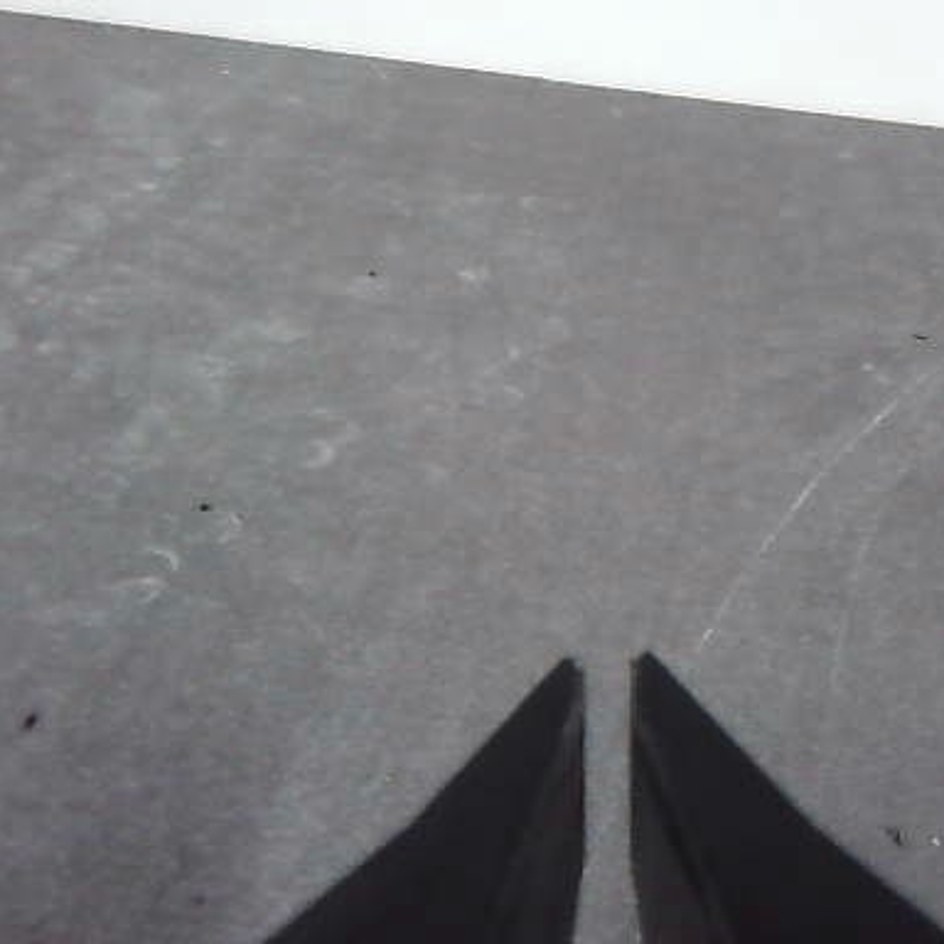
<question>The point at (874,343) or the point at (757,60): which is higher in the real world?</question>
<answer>the point at (757,60)</answer>
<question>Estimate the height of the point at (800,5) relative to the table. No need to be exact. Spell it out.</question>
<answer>seven centimetres</answer>
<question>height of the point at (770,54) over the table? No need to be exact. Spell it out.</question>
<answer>four centimetres</answer>
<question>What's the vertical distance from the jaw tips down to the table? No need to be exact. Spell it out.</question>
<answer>eleven centimetres</answer>
